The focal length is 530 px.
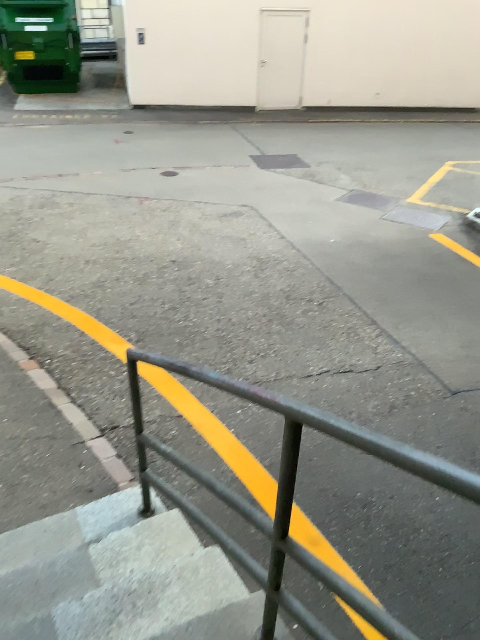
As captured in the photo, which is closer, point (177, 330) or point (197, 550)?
point (197, 550)

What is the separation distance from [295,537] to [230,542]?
0.92 m

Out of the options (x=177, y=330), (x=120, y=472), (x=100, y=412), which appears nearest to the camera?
(x=120, y=472)

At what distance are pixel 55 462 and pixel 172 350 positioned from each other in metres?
1.32

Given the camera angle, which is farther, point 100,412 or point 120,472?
point 100,412

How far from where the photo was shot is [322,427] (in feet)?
3.41

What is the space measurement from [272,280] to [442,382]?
186 centimetres

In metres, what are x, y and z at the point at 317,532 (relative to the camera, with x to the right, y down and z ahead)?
(0.38, 1.08, 2.61)

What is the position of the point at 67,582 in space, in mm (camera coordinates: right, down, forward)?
(-680, 1069, 2107)

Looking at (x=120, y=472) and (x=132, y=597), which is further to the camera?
(x=120, y=472)

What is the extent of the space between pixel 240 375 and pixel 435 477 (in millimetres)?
2896

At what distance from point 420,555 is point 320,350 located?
1729 mm

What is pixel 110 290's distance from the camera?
15.4 ft

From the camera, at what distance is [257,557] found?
2.37 m

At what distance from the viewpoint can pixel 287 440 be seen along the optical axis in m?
1.26

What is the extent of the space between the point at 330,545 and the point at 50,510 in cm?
138

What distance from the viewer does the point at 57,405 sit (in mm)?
3373

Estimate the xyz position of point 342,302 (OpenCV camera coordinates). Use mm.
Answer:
(899, -92, 4617)

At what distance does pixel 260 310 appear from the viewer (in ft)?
14.7

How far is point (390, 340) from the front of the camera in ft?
13.5

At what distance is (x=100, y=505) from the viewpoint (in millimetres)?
2609

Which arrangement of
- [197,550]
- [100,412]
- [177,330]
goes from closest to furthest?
[197,550]
[100,412]
[177,330]

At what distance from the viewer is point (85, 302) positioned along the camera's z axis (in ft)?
14.9
